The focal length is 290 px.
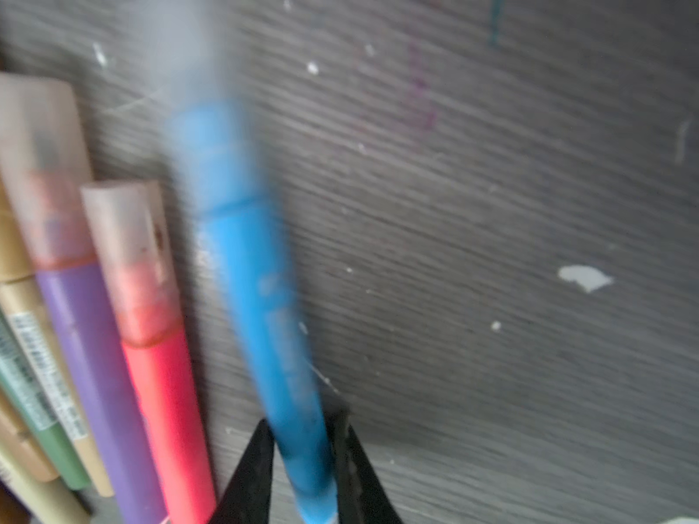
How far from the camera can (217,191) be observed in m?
0.064

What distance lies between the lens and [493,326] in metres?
0.085

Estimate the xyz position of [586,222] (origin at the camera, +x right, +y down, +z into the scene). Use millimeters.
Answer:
(53, -8, 76)

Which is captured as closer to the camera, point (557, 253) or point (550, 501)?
point (557, 253)

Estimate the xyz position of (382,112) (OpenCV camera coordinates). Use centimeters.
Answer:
(0.6, -3.0, 6.4)

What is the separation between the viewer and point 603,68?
6.5 cm

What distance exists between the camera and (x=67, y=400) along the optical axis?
7.5 cm

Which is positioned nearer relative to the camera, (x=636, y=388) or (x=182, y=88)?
(x=182, y=88)

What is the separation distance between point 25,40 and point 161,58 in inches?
1.15

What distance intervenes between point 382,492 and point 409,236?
0.180 ft

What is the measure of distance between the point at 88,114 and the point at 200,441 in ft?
0.293

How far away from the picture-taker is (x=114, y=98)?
58 millimetres

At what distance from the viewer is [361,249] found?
0.244ft

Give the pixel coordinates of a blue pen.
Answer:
(251, 271)

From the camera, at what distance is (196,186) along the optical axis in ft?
0.217

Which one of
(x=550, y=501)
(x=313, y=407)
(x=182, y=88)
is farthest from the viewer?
(x=550, y=501)

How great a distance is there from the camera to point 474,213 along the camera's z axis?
0.073 m
